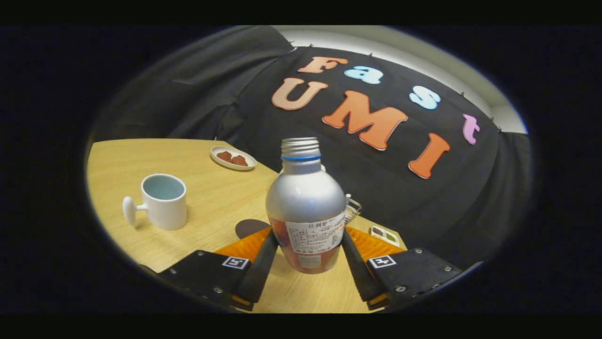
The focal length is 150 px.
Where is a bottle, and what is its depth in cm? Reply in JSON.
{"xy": [306, 204], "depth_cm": 9.6}
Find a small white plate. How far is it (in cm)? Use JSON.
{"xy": [220, 149], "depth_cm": 58.3}
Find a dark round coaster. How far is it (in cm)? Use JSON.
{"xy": [249, 226], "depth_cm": 31.4}
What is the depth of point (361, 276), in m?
0.070
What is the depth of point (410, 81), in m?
0.547
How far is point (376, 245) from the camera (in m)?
0.098
